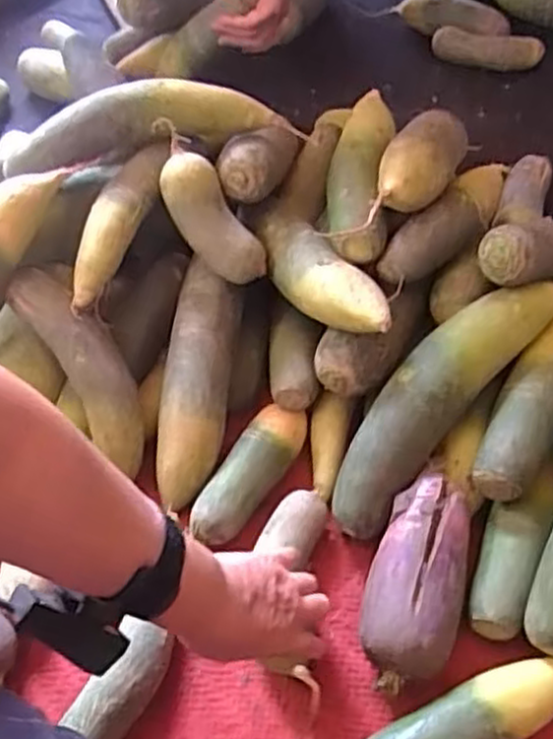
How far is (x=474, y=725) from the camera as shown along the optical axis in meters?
0.523

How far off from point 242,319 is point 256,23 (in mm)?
384

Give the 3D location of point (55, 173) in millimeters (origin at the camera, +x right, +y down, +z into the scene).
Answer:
(-187, -165, 648)

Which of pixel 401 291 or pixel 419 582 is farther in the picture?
pixel 401 291

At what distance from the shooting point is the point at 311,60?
3.517 ft

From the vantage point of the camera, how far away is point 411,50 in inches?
41.07

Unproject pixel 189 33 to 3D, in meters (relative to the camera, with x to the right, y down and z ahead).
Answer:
(-0.110, -0.423, 0.974)

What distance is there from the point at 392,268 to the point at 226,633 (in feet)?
1.116

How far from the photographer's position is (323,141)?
2.551 ft

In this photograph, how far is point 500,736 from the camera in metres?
0.522

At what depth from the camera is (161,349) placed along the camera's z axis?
74.6cm

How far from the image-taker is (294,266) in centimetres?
67.4

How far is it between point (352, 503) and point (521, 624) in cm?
16.5

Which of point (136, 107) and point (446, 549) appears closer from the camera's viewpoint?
point (446, 549)

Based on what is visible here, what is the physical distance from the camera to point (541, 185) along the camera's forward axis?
0.840 metres

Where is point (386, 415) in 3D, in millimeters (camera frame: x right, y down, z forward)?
(94, 39, 637)

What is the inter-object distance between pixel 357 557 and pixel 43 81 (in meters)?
0.730

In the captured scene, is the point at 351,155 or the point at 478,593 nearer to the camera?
the point at 478,593

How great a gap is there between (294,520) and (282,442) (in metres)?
0.076

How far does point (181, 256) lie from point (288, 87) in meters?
0.410

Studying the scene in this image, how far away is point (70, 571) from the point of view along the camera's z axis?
1.284 feet
